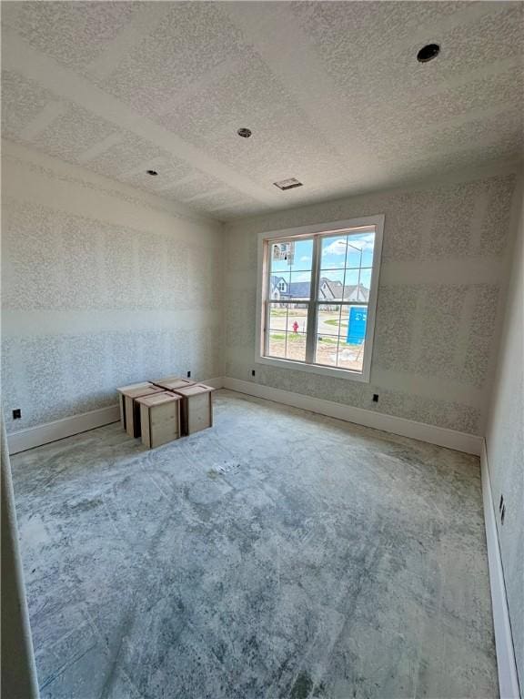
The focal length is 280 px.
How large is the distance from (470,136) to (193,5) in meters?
2.05

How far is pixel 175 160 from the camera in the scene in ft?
8.41

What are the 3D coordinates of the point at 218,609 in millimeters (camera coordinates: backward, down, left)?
(-1327, 1216, 202)

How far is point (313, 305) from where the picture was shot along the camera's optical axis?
377cm

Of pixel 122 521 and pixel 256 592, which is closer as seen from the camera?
pixel 256 592

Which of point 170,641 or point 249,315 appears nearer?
point 170,641

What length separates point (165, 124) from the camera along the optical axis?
204 centimetres

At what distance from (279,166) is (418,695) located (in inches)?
133

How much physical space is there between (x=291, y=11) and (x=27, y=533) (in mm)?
3059

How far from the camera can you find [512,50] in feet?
4.55

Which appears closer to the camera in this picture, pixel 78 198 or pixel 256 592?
pixel 256 592

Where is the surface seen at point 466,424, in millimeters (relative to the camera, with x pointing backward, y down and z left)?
(-2812, 745, -2026)

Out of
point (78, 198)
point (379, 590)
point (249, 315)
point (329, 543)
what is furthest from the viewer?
point (249, 315)

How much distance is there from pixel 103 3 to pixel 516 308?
294 centimetres

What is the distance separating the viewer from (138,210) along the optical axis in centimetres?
331

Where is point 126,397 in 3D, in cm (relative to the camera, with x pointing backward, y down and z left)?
(-301, 51, 144)

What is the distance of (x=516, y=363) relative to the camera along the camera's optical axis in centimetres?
182

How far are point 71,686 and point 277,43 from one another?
2884 millimetres

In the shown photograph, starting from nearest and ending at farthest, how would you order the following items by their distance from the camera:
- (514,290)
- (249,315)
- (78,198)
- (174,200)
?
(514,290) → (78,198) → (174,200) → (249,315)

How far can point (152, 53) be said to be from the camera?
146 cm

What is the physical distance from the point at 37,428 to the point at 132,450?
935 mm

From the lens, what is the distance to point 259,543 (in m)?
1.70

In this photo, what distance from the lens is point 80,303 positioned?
293 centimetres
